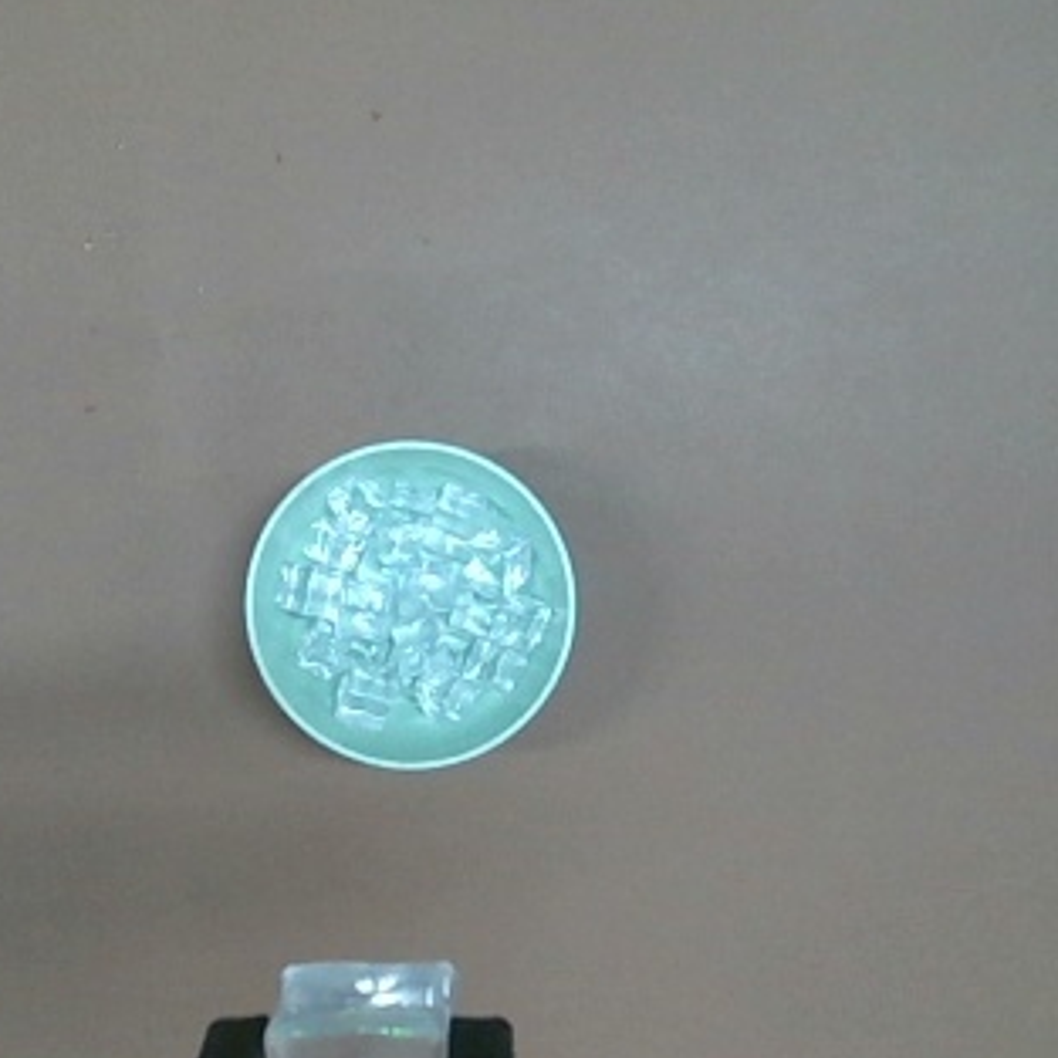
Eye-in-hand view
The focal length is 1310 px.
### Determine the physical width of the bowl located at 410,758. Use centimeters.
13.7

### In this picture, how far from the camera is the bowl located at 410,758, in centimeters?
54.9

